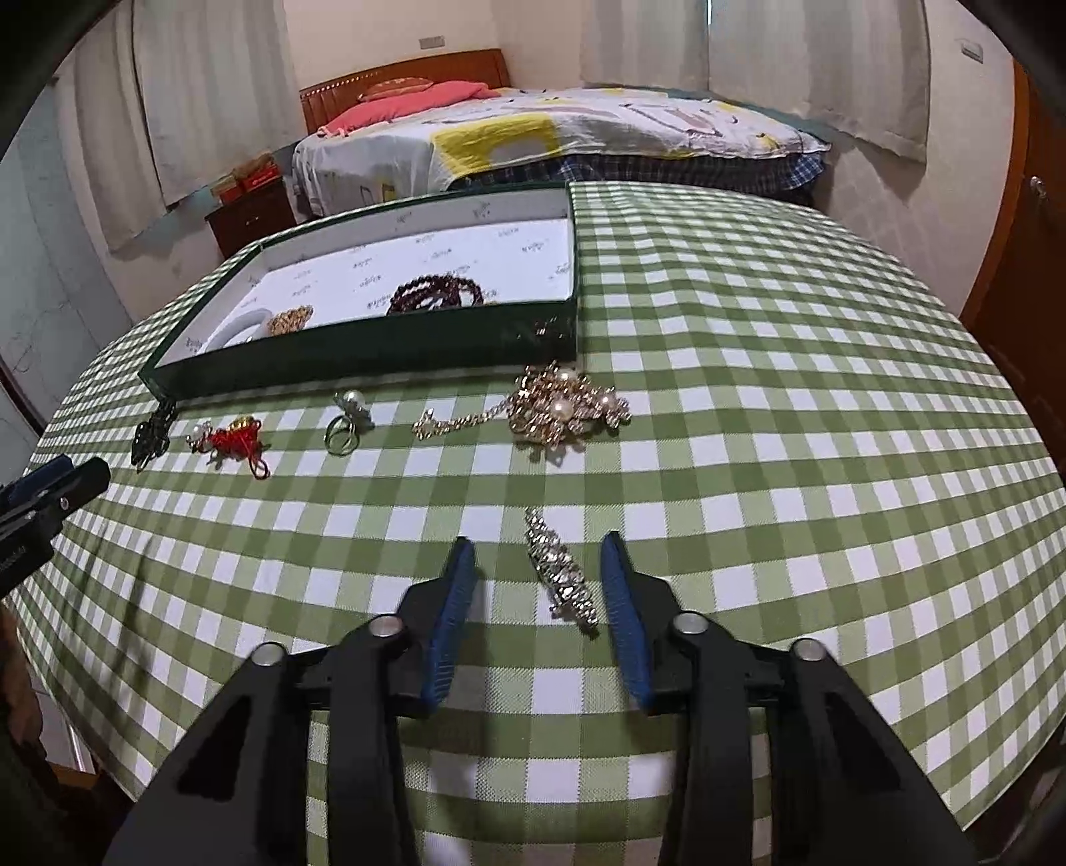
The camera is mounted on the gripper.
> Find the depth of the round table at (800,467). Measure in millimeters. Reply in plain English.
The round table at (800,467) is at a depth of 144 millimeters.
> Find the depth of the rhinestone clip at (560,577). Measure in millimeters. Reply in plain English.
The rhinestone clip at (560,577) is at a depth of 125 millimeters.
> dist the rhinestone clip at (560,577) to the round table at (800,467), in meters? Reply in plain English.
The actual distance between the rhinestone clip at (560,577) and the round table at (800,467) is close to 0.11 meters.
